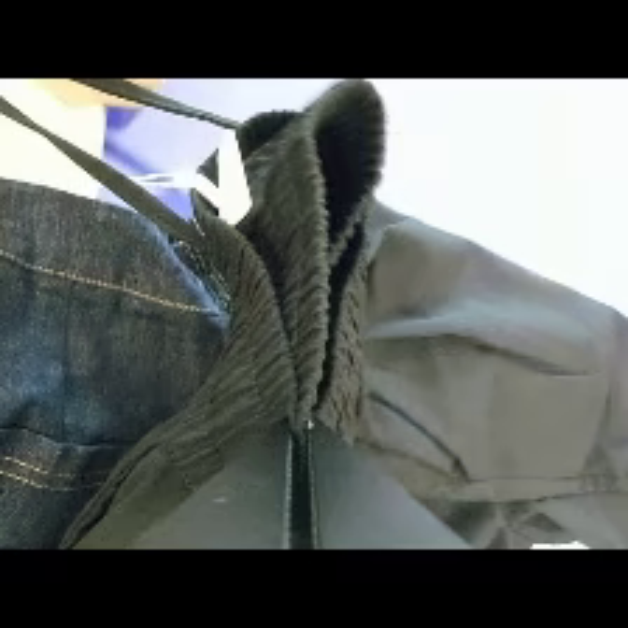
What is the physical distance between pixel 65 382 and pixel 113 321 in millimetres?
34

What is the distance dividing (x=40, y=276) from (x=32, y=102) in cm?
8.2

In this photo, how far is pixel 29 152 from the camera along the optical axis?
28.9cm

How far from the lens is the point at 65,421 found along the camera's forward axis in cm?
28.0

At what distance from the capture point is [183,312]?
0.31 m

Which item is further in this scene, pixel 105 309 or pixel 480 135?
pixel 480 135

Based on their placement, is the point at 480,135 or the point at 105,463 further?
the point at 480,135

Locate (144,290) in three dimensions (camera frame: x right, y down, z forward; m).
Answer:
(-0.067, -0.016, 0.303)

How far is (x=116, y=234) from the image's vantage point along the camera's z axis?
29.8 cm

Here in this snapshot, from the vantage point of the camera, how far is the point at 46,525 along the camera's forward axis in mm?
275

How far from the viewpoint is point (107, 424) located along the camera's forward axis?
11.50 inches

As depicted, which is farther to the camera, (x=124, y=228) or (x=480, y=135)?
(x=480, y=135)

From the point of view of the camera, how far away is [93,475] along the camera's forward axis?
284 mm

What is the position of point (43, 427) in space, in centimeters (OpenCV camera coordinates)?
(-10.1, 4.1, 27.2)

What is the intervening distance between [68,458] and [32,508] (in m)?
0.02

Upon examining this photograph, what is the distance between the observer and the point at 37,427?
270 millimetres

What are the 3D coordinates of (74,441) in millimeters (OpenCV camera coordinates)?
(-91, 49, 282)

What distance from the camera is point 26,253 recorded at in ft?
0.91

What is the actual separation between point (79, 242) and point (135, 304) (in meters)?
0.04

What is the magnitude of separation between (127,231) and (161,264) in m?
0.02

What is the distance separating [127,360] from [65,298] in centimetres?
3.8
